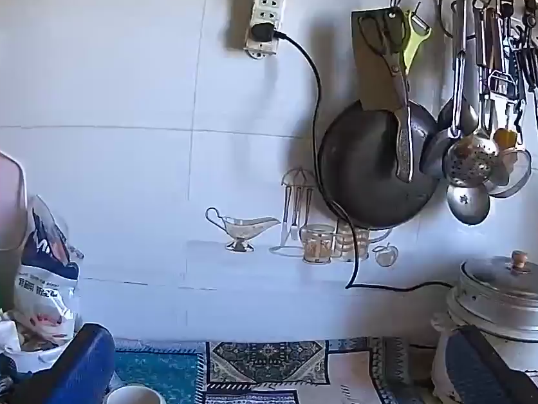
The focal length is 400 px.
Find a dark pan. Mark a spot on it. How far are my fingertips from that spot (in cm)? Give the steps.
Where the fingertips would meet: at (279, 318), depth ~ 13.1 cm
Dark pan: at (355, 153), depth ~ 62.0 cm
Forward = object depth - fingertip depth = 62.0 - 13.1 = 48.9 cm
Right of the fingertips ~ 12.1 cm
Down from the fingertips ~ -13.3 cm
Distance = sqrt(forward**2 + right**2 + down**2) = sqrt(48.9**2 + 12.1**2 + (-13.3)**2) = 52.1 cm
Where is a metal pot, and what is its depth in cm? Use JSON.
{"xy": [516, 293], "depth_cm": 55.8}
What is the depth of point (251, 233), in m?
0.71
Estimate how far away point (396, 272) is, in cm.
75.8
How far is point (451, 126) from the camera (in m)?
0.62
